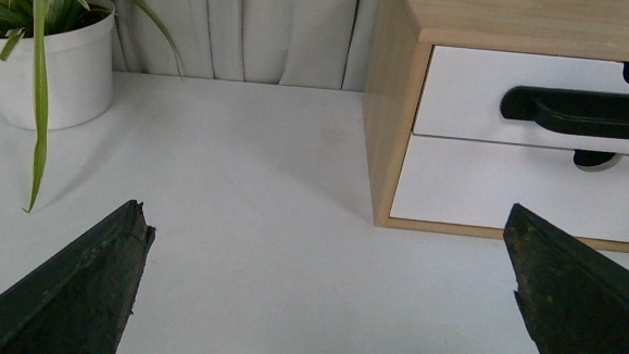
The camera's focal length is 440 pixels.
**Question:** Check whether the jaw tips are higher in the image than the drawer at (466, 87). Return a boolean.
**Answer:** false

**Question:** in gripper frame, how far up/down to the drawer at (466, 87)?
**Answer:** down: 7.0 centimetres

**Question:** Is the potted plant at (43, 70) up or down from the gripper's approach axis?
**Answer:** down

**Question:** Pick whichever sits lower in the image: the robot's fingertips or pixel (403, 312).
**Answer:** pixel (403, 312)

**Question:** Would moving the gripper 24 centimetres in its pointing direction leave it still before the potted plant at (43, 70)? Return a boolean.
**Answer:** true

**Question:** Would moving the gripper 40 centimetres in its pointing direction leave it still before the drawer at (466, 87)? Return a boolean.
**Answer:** false

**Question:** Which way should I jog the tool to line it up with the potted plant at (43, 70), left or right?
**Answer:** left

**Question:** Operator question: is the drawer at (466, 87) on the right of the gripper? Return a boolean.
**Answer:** true

